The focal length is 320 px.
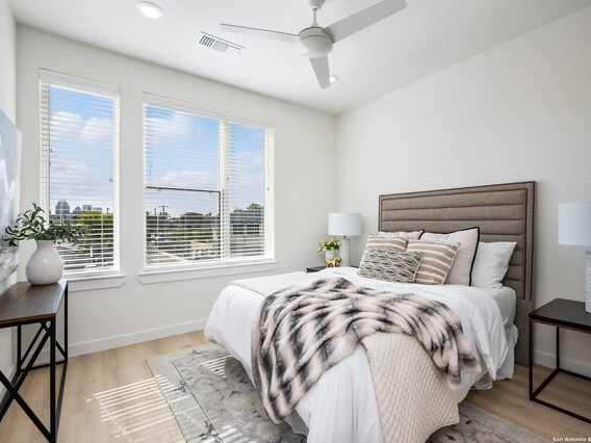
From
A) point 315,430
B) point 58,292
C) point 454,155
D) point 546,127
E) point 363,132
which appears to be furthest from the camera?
point 363,132

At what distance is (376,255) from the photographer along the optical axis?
2912 millimetres

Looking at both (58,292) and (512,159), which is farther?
(512,159)

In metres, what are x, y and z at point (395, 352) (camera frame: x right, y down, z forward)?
(0.49, 0.64, 1.52)

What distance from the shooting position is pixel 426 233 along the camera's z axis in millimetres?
3208

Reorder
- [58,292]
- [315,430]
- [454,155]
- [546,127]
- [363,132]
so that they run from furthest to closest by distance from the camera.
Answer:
[363,132] → [454,155] → [546,127] → [58,292] → [315,430]

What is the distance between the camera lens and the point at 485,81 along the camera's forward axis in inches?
118

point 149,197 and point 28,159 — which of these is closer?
point 28,159

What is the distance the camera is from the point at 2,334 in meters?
2.33

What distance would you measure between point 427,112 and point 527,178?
51.2 inches

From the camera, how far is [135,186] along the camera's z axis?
10.8 feet

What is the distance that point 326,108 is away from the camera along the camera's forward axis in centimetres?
457

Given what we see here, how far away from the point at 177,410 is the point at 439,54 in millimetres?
3721

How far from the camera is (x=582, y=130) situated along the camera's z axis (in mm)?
2394

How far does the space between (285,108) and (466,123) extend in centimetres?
229

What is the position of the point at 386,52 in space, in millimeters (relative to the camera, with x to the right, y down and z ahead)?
(881, -1626, 3003)

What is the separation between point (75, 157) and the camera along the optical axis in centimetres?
303

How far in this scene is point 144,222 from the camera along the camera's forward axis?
3351 millimetres

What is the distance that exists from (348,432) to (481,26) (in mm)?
3115

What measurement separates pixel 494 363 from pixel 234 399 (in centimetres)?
179

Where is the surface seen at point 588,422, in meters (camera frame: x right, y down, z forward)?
(1.79, 1.23, 1.85)

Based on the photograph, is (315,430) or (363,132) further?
(363,132)

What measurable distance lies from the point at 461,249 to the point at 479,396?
1.15 meters
